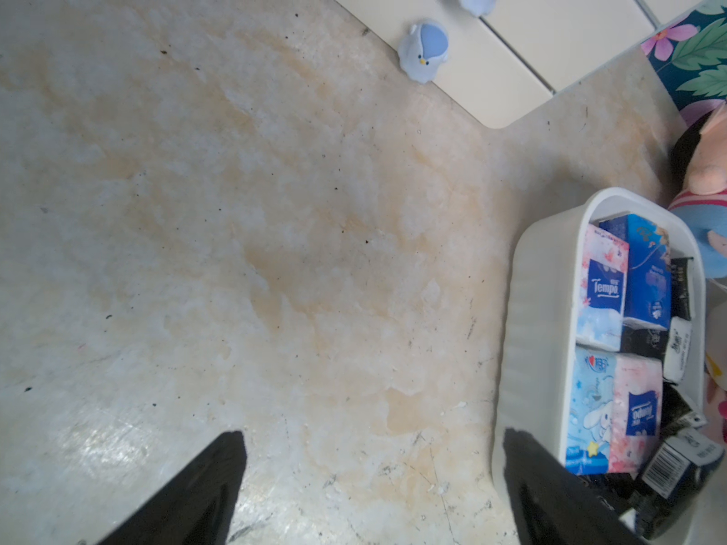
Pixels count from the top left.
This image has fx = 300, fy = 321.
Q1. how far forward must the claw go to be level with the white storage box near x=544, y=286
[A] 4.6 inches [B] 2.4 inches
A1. A

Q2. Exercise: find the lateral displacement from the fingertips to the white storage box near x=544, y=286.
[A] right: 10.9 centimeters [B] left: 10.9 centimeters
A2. A

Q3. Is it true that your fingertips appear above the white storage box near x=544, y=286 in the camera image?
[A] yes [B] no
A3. B

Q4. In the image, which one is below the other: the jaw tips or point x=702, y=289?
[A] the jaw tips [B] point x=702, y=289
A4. A

